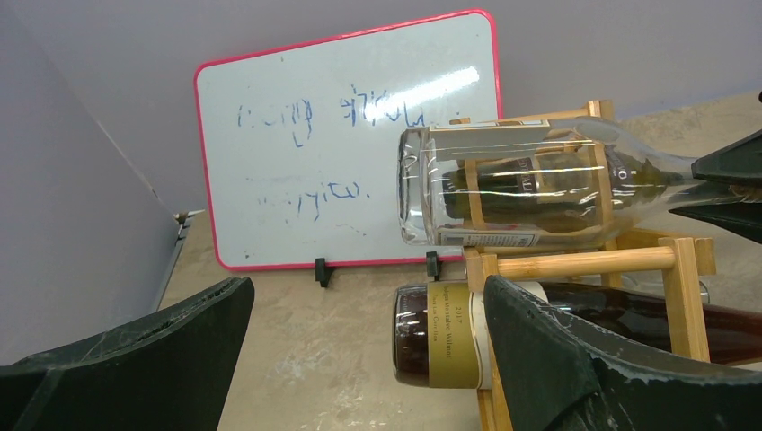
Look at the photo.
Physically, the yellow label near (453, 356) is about 6.9 cm in length.
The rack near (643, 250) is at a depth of 21.1 cm.
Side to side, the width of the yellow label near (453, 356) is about 2.8 cm.
